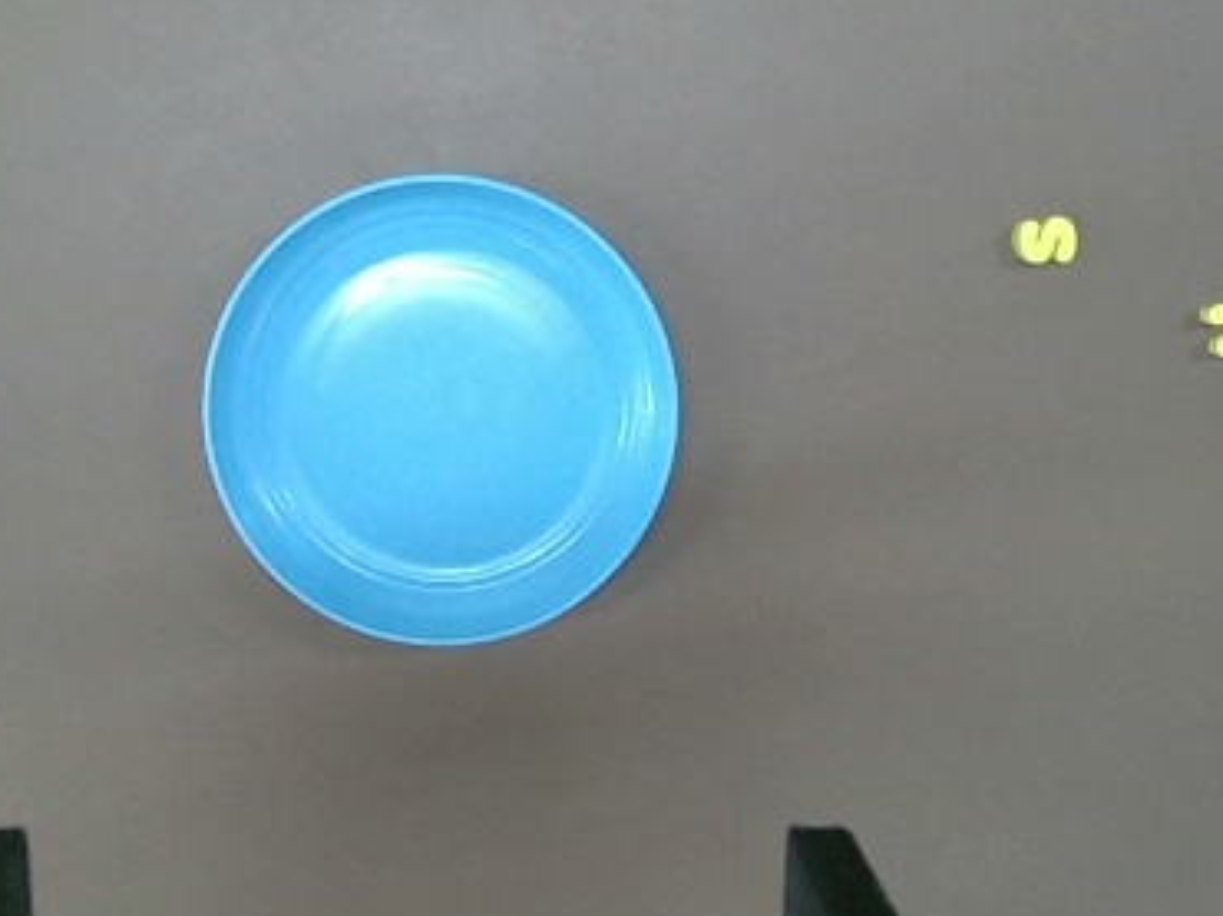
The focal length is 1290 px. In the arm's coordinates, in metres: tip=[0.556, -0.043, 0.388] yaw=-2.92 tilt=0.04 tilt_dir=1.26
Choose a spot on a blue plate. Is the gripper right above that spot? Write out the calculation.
Blue plate: pixel (441, 398)
Spot straight below the gripper: (487, 407)
Error right in the image ≈ -0.020 m
Error up in the image ≈ 0.003 m
Image right, in the arm's axes = (cos(yaw), sin(yaw)) = (cos(-2.92), sin(-2.92)) = (-0.976, -0.220)
Image up, in the arm's axes = (-sin(yaw), cos(yaw)) = (0.220, -0.976)
Move = error right · image right + error up · image up = -0.020 · (-0.976, -0.220) + 0.003 · (0.220, -0.976) = (0.020, 0.001) m
Goal = tip + move = (0.556, -0.043) + (0.020, 0.001) = (0.576, -0.042) m
Length of the move = √(0.020² + 0.001²) = 0.02002 m
Lined up (within 0.02 m)? 0.02002 ≥ 0.02, so no
